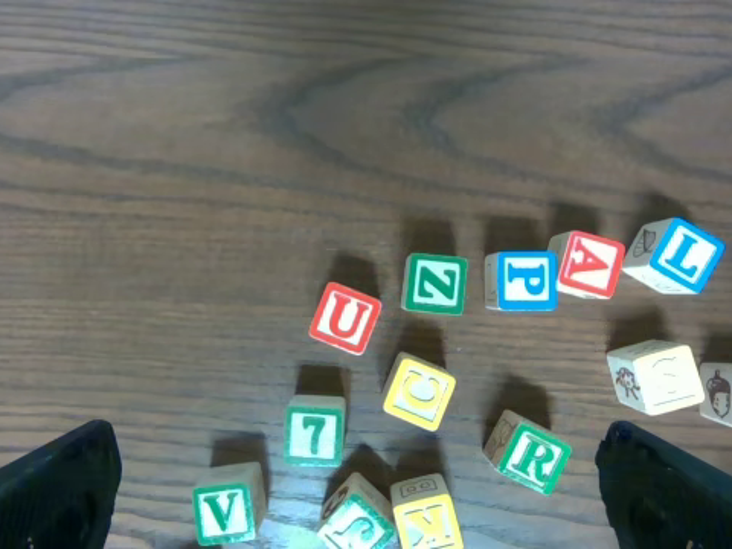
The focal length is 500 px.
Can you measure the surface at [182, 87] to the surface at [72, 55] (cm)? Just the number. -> 7.1
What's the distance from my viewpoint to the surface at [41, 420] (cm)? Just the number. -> 28.3
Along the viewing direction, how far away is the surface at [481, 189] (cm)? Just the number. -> 28.9
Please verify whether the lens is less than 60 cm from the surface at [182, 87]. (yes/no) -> Yes.
